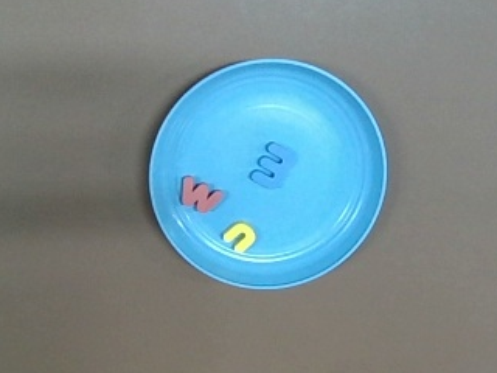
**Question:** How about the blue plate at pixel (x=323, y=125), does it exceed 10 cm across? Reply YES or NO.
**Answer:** YES.

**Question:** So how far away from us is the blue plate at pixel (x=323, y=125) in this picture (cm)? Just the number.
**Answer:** 50.4

